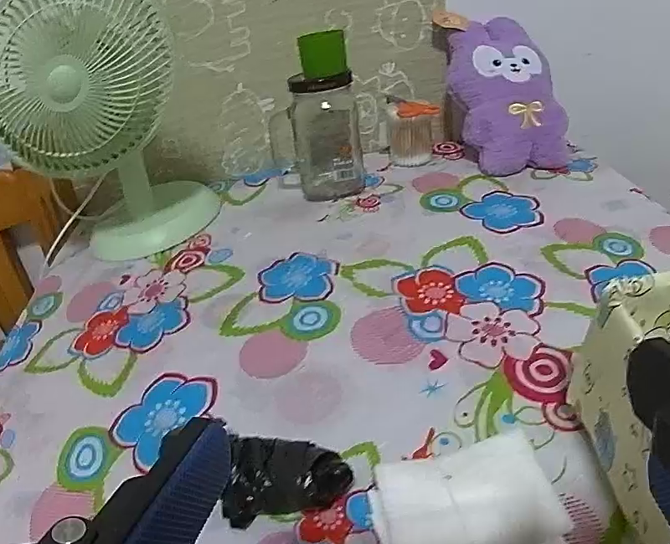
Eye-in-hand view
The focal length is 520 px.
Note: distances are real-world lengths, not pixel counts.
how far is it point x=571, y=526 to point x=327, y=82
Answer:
roughly 46.6 centimeters
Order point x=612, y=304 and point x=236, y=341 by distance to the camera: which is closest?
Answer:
Closer: point x=612, y=304
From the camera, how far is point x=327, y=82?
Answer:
Looks like 52.0 centimeters.
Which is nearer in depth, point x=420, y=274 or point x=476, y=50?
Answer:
Point x=420, y=274 is closer.
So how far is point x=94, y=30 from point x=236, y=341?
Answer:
approx 30.3 centimeters
